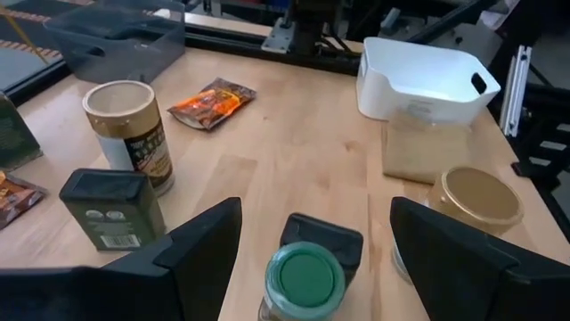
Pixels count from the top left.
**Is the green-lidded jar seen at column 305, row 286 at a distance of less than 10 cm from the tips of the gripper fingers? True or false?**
true

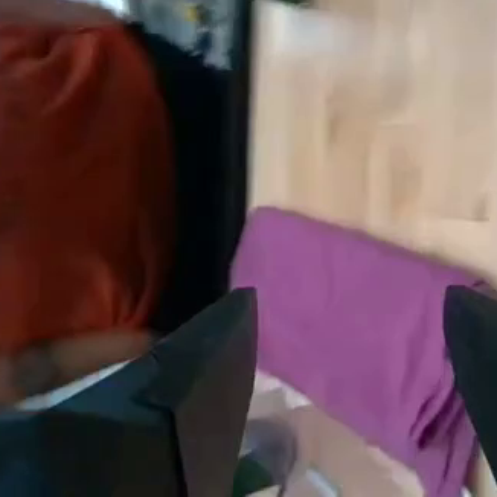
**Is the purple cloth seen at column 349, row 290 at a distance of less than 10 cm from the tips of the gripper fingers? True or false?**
false

